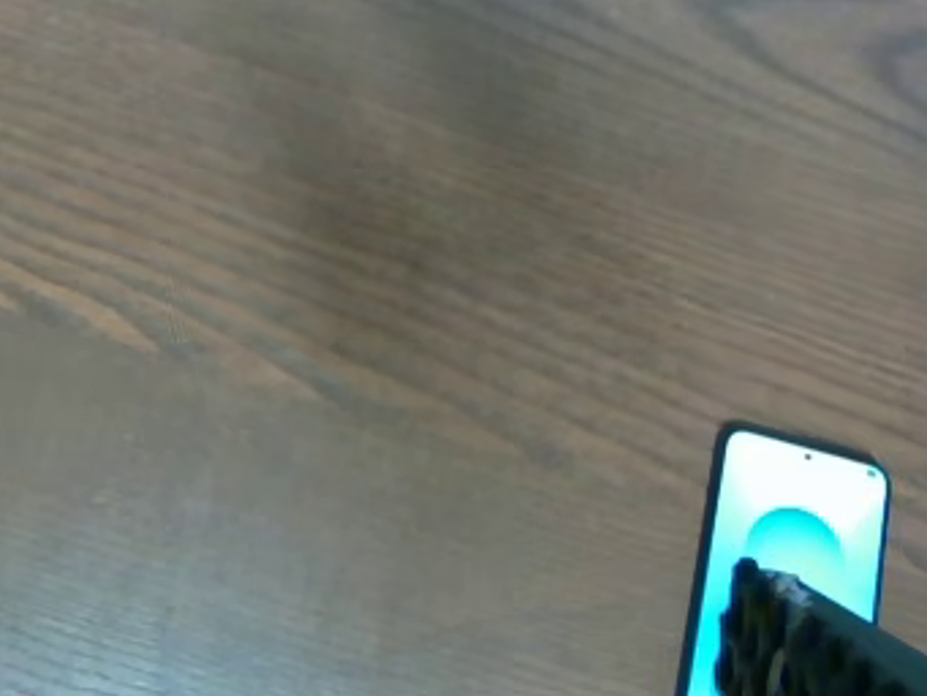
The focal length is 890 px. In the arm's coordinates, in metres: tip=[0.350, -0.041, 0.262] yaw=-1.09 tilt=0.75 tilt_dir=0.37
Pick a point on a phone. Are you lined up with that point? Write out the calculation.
Phone: at (795, 515)
Spot straight below the gripper: (271, 584)
Error right in the picture ≈ 0.218 m
Error up in the picture ≈ 0.029 m
Picture right, in the arm's axes = (cos(yaw), sin(yaw)) = (cos(-1.09), sin(-1.09)) = (0.462, -0.887)
Picture up, in the arm's axes = (-sin(yaw), cos(yaw)) = (0.887, 0.462)
Move = error right * picture right + error up * picture up = 0.218 * (0.462, -0.887) + 0.029 * (0.887, 0.462) = (0.126, -0.180) m
Goal = tip + move = (0.350, -0.041) + (0.126, -0.180) = (0.476, -0.221) m
Length of the move = sqrt(0.126^2 + (-0.180)^2) = 0.220 m
Lined up (within 0.02 m)? 0.220 >= 0.02, so no
